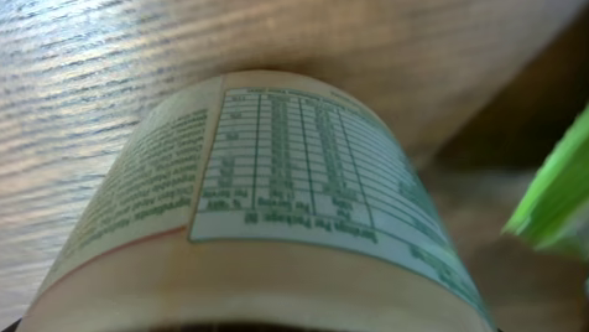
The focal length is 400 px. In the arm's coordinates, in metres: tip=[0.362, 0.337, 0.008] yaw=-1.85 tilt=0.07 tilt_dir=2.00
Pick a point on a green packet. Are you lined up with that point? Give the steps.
Green packet: pixel (585, 211)
Going straight down, the gripper lands at: (259, 235)
Error right in the image ≈ 0.067 m
Error up in the image ≈ 0.024 m
Image right, in the arm's axes = (cos(yaw), sin(yaw)) = (cos(-1.85), sin(-1.85)) = (-0.276, -0.961)
Image up, in the arm's axes = (-sin(yaw), cos(yaw)) = (0.961, -0.276)
Move = error right × image right + error up × image up = 0.067 × (-0.276, -0.961) + 0.024 × (0.961, -0.276) = (0.005, -0.071) m
Target = tip + move = (0.362, 0.337) + (0.005, -0.071) = (0.367, 0.266) m
Distance to move = √(0.005² + (-0.071)²) = 0.071 m
Lined up (within 0.02 m)? 0.071 ≥ 0.02, so no
